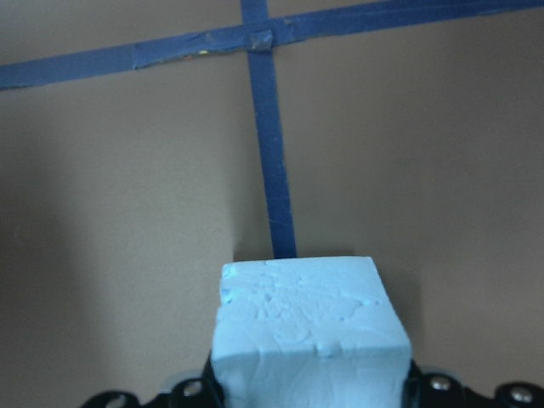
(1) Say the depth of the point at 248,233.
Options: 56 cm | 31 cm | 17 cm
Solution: 17 cm
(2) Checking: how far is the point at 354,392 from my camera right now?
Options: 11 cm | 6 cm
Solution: 11 cm
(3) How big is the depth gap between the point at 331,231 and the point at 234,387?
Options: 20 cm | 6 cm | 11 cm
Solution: 6 cm
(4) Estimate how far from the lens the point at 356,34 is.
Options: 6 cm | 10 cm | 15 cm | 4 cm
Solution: 15 cm
